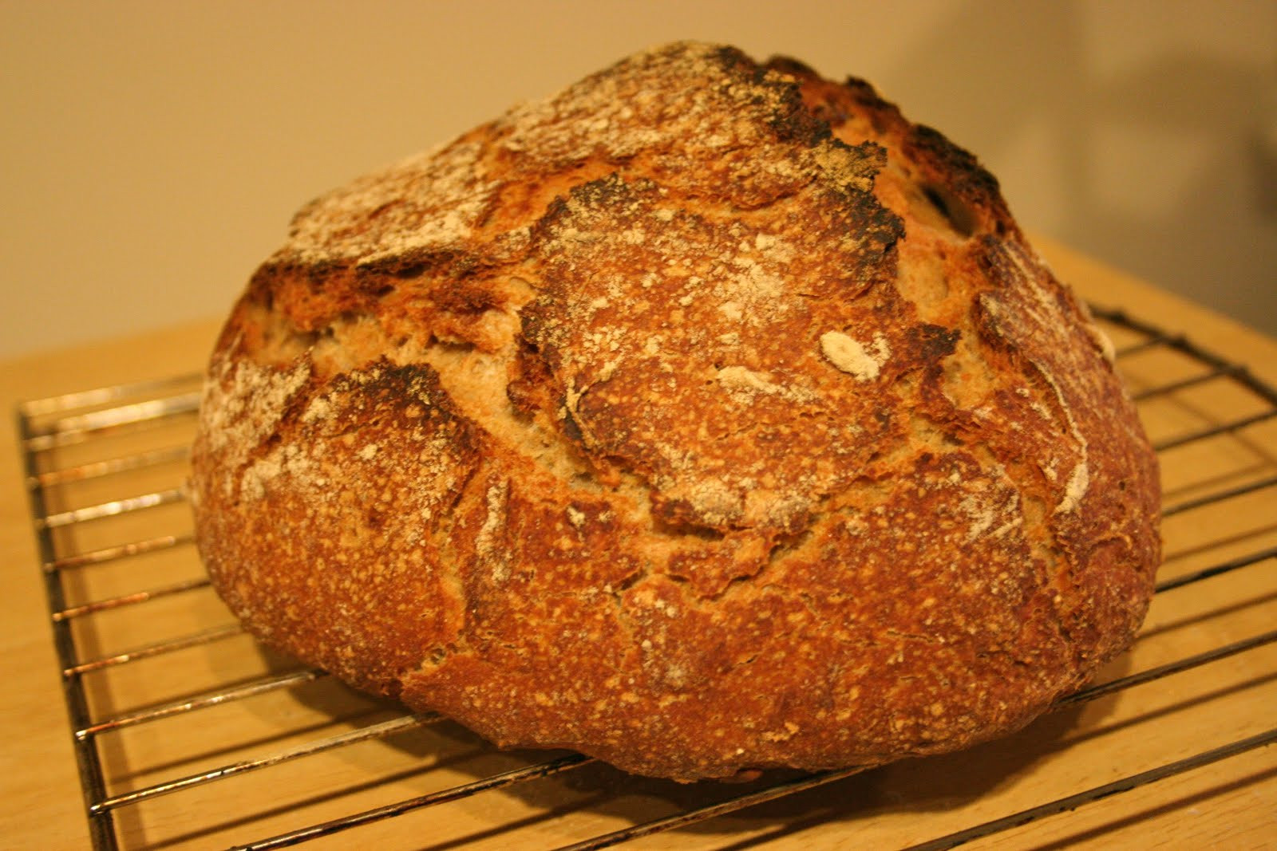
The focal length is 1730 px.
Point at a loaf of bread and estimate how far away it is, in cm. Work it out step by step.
Position in the image: (682, 434)
Endpoints: (207, 395), (1149, 472)
Size in pixels = √((1149 - 207)² + (472 - 395)²) = 945 px
Physical size ≈ 23.0 cm
Distance = focal length · physical size / size in pixels = 1730 · 23.0 / 945 = 42.1 cm
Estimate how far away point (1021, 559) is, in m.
0.410
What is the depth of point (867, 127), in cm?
48.3
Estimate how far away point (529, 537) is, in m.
0.410
